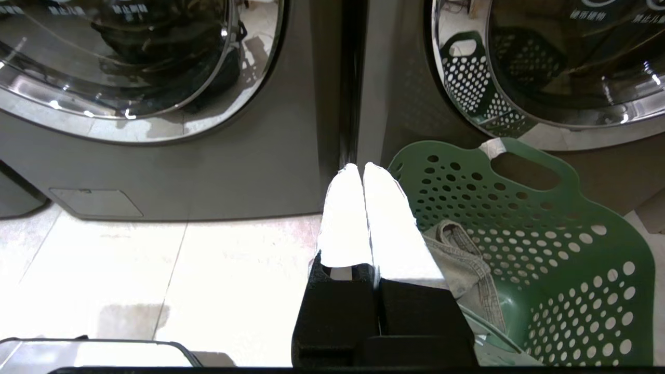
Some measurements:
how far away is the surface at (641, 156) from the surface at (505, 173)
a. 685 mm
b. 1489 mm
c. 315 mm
c. 315 mm
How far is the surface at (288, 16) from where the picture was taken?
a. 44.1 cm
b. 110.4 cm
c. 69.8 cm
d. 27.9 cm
a. 44.1 cm
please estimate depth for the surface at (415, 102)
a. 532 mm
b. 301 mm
a. 532 mm
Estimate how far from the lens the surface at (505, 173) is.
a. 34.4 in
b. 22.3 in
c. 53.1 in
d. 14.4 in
b. 22.3 in
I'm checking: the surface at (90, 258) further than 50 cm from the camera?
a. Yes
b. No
a. Yes
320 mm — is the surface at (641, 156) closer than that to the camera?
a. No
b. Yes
a. No
